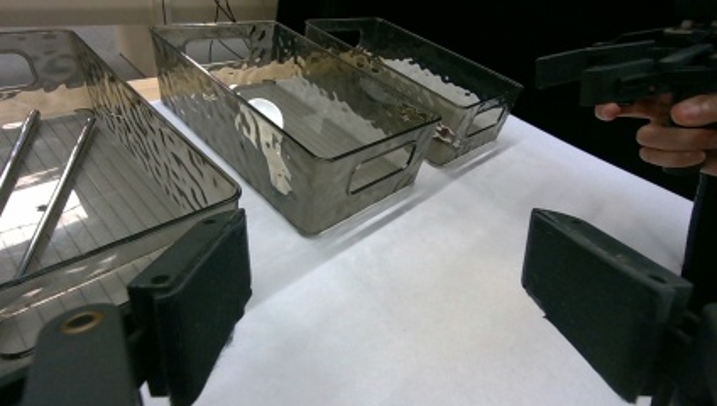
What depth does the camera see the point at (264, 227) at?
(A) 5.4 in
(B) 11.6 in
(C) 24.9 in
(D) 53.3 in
B
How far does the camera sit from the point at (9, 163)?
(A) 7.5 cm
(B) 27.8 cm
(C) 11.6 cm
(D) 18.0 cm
B
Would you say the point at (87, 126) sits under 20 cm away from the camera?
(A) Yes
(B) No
B
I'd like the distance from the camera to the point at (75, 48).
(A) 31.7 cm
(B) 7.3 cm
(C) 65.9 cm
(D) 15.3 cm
A
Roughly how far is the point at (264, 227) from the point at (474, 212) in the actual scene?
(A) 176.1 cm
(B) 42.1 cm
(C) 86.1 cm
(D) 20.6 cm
D
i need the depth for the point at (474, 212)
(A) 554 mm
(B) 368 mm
B
